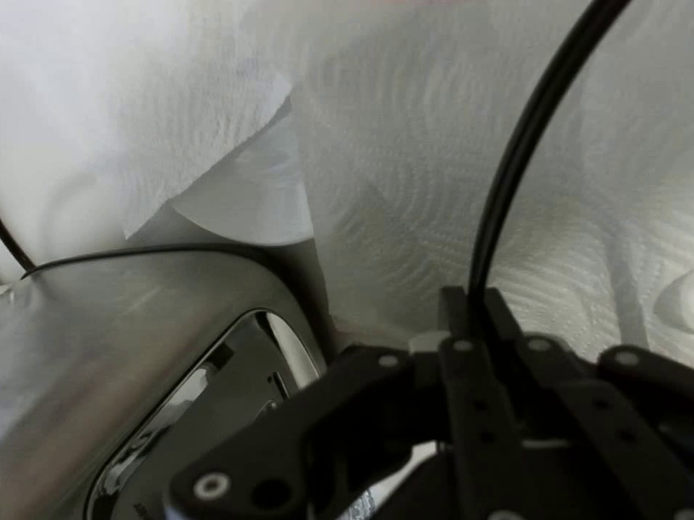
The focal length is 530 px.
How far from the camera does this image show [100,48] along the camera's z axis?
27.8 cm

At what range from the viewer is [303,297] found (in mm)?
313

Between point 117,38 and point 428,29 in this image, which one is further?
point 117,38

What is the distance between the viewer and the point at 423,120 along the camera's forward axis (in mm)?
221

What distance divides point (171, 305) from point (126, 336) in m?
0.024

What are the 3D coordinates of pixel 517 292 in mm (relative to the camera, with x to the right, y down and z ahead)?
(84, 16, 255)

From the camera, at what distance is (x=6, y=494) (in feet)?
0.652

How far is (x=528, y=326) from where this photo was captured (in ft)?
0.860

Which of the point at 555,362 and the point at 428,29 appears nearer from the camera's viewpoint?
the point at 555,362

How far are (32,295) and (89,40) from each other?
161 mm

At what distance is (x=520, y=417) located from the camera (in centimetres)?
12.5

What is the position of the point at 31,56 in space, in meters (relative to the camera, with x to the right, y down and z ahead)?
(-0.176, -0.114, 0.307)

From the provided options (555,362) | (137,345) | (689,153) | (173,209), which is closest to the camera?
(555,362)

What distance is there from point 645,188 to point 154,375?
0.215m

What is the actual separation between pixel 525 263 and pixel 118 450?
0.190m

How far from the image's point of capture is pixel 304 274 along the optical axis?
0.303 meters

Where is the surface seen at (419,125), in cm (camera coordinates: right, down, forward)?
(3.1, -5.7, 22.3)

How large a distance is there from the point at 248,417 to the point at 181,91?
16.5cm

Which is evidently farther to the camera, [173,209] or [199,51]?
[173,209]

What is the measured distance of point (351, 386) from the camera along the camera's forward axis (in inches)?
4.34

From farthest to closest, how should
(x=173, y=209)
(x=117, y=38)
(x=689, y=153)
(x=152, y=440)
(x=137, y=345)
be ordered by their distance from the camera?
(x=173, y=209)
(x=117, y=38)
(x=137, y=345)
(x=152, y=440)
(x=689, y=153)

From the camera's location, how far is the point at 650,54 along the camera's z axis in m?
0.173

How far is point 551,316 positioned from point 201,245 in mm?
195
